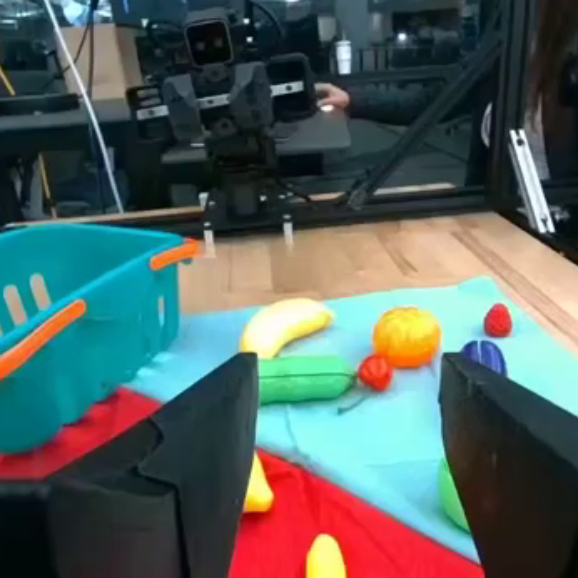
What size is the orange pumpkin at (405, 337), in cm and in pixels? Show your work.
Actual size: about 5.0 cm
Edge pixels: (373, 337), (440, 337)
Apparent size = 440 - 373 = 67 px
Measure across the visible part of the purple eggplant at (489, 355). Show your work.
Actual size: about 2.7 cm
Edge pixels: (468, 344), (505, 363)
Apparent size = sqrt((505 - 468)^2 + (363 - 344)^2) = 42 px
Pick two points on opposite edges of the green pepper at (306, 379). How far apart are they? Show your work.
Actual size: about 3.0 cm
Edge pixels: (305, 357), (308, 400)
Apparent size = sqrt((308 - 305)^2 + (400 - 357)^2) = 43 px
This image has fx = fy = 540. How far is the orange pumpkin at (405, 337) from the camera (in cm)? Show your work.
Depth = focal length * actual size / apparent size = 540 * 5.0 / 67 = 40.3 cm
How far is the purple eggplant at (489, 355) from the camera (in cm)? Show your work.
Depth = focal length * actual size / apparent size = 540 * 2.7 / 42 = 34.7 cm
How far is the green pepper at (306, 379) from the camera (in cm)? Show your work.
Depth = focal length * actual size / apparent size = 540 * 3.0 / 43 = 37.7 cm
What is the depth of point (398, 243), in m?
0.672
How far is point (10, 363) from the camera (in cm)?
29.3
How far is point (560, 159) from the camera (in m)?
0.802
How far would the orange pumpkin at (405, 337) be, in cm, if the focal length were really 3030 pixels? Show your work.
Depth = focal length * actual size / apparent size = 3030 * 5.0 / 67 = 226.1 cm
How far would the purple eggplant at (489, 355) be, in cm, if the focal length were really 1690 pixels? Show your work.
Depth = focal length * actual size / apparent size = 1690 * 2.7 / 42 = 108.6 cm
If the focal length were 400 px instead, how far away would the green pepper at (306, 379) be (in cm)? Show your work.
Depth = focal length * actual size / apparent size = 400 * 3.0 / 43 = 27.9 cm
